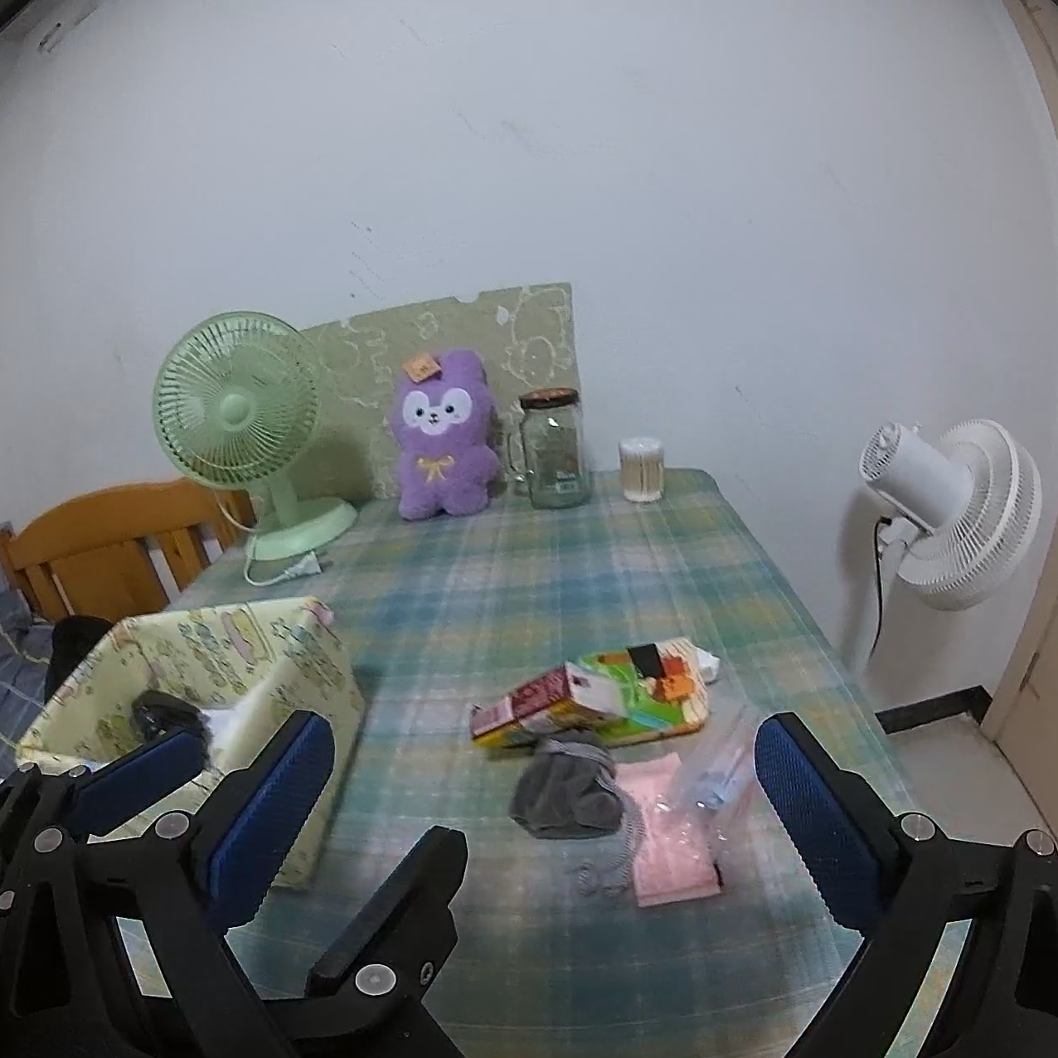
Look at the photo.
Which way, left or right, should the view swing so the shot moves off the crumpled grey sock at <569, 788> and onto the wooden chair at <117, 540>?
Left.
In a top-to-bottom list of what's in the photo, would the white floor fan at <954, 515> be placed ahead of the crumpled grey sock at <569, 788>?
Yes.
If I tell someone standing where the camera is to look left of the wooden chair at <117, 540> to find the crumpled grey sock at <569, 788>, is that correct advice?
No.
Reading the photo as a north-up map, which of the pink packet at <672, 838> or the purple plush toy at <444, 440> would you reach first when walking in from its southern edge?
The pink packet.
If a box is put right beside the pink packet at <672, 838> on its right-hand side in the picture, is it horizontally closer to the green desk fan at <249, 432> than the pink packet at <672, 838> is?
No.
If this were one lens of a stereo pair, which would show the larger disparity between left and right images: the wooden chair at <117, 540> or the white floor fan at <954, 515>?
The white floor fan.
